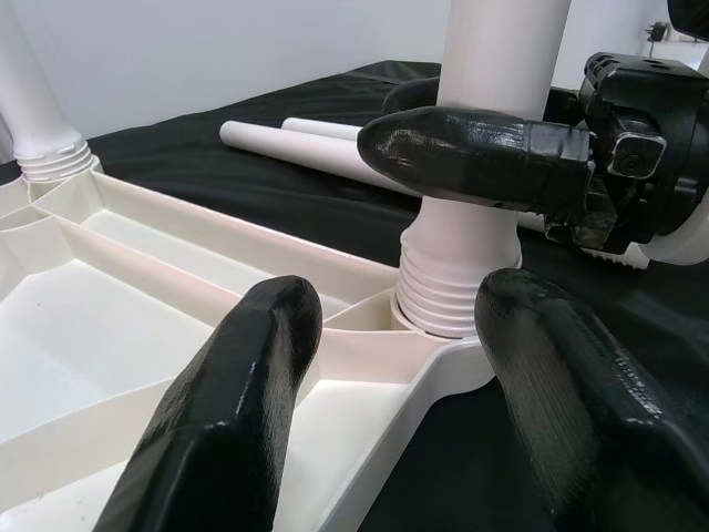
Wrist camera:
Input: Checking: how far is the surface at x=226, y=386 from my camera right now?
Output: approx. 61 mm
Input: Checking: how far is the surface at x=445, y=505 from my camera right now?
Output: approx. 159 mm
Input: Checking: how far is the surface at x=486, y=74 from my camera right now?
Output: approx. 129 mm
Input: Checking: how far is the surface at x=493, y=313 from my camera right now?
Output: approx. 92 mm
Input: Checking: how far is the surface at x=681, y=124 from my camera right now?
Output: approx. 123 mm
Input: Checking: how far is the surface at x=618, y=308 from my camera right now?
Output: approx. 240 mm
